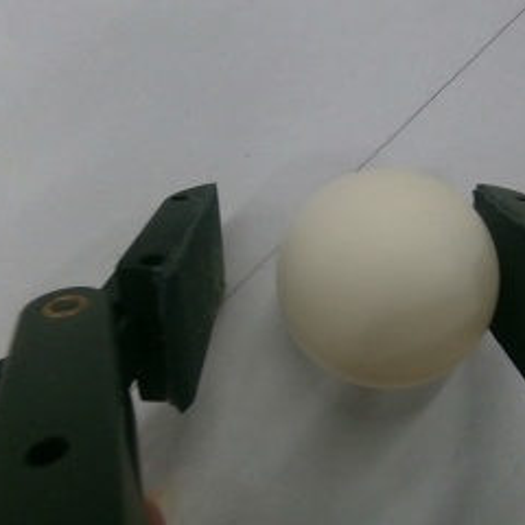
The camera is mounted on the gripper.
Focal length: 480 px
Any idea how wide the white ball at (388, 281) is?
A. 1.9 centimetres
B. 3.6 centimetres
B.
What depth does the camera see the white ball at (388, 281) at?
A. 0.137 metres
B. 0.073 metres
B.
